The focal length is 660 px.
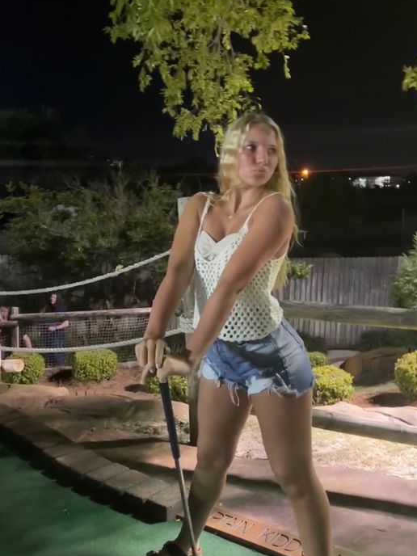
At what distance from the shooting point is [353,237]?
59.8 feet

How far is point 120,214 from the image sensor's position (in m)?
10.2

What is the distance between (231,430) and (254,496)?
1.08m

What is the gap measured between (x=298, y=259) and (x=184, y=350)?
30.2ft

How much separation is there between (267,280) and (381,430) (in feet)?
5.05

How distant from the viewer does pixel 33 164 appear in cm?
1445

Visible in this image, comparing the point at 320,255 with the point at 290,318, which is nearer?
the point at 290,318

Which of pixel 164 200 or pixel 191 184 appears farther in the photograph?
pixel 191 184

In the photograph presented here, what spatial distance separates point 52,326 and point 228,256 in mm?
7043

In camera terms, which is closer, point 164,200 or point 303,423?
point 303,423

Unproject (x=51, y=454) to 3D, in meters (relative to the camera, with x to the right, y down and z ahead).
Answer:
(-0.82, 0.92, 3.51)

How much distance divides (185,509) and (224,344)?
561mm

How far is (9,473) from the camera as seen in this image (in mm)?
3470

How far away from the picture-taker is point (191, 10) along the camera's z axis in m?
3.88

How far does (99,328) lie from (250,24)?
18.2ft

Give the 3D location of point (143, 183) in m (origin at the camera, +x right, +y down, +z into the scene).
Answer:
(-1.16, -1.69, 11.67)

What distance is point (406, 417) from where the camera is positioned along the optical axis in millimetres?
6039

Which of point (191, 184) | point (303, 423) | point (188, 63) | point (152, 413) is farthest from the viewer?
point (191, 184)

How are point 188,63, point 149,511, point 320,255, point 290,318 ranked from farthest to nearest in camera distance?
point 320,255, point 188,63, point 290,318, point 149,511

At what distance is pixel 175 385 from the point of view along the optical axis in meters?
6.60

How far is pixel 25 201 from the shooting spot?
10.3m

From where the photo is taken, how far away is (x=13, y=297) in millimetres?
11107

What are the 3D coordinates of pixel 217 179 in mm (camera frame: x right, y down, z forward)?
(31, -329, 2189)
